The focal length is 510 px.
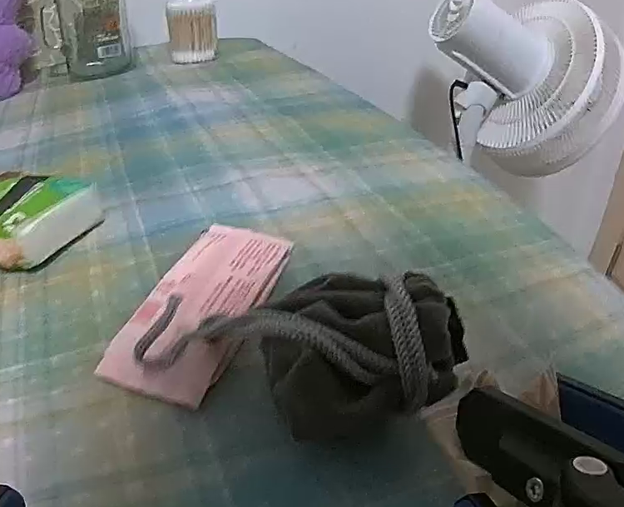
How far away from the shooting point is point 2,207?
21.3cm

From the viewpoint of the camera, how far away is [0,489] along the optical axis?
0.09 m

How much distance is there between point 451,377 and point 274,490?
0.188ft

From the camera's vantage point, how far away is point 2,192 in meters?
0.22

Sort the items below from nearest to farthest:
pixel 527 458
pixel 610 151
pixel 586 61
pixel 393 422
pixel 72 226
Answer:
1. pixel 527 458
2. pixel 393 422
3. pixel 72 226
4. pixel 586 61
5. pixel 610 151

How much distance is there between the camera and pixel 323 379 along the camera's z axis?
12.6cm

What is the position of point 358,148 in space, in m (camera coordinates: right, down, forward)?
(0.030, -0.067, 0.325)

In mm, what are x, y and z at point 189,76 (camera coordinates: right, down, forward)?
(-115, -180, 480)

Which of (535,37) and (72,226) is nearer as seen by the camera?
(72,226)

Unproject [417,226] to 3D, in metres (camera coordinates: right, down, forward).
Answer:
(0.051, -0.014, 0.247)

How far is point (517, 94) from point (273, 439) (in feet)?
2.15

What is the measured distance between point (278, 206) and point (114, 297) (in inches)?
3.85

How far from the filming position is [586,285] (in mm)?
217

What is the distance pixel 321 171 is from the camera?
11.54 inches

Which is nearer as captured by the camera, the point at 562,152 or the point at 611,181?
the point at 562,152

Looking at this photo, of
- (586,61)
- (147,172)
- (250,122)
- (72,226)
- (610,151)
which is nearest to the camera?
(72,226)

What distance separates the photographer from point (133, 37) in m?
0.60

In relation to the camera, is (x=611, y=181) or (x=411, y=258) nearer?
(x=411, y=258)

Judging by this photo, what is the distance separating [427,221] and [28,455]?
0.666ft

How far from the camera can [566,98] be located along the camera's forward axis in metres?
0.58

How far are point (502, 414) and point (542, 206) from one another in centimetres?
109.6

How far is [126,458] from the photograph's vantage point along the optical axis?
5.25 inches

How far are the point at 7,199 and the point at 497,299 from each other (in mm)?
229
